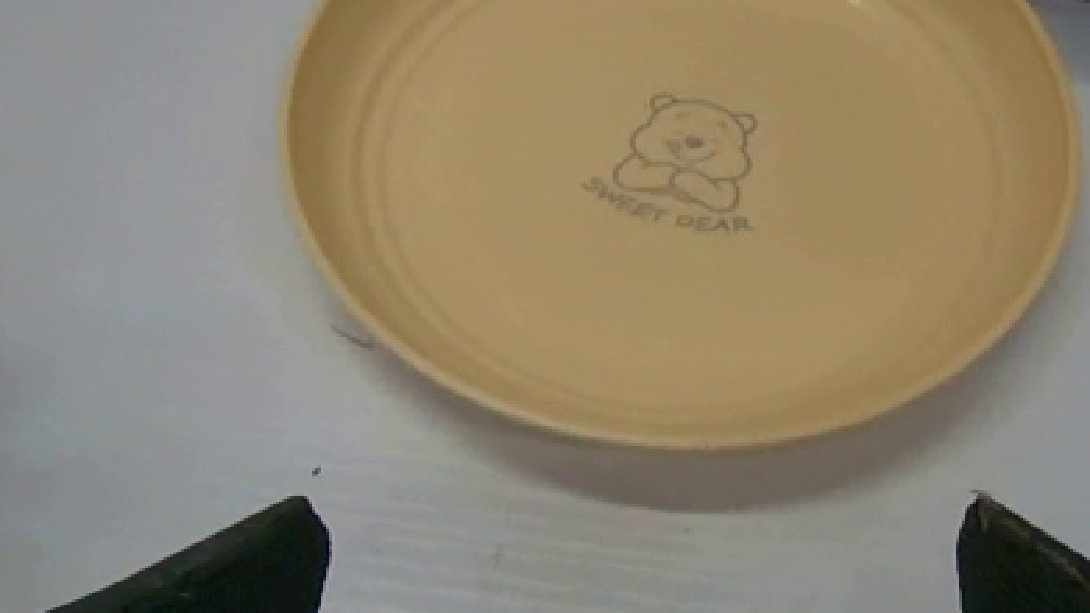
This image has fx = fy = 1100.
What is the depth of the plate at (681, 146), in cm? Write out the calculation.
Actual size ≈ 19.3 cm
Opposite edges: (285, 147), (1077, 147)
Apparent size = 1077 - 285 = 792 px
Distance = focal length · actual size / apparent size = 1100 · 19.3 / 792 = 26.8 cm
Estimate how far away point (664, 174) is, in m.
0.287
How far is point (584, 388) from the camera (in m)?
0.256
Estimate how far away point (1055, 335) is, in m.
0.273
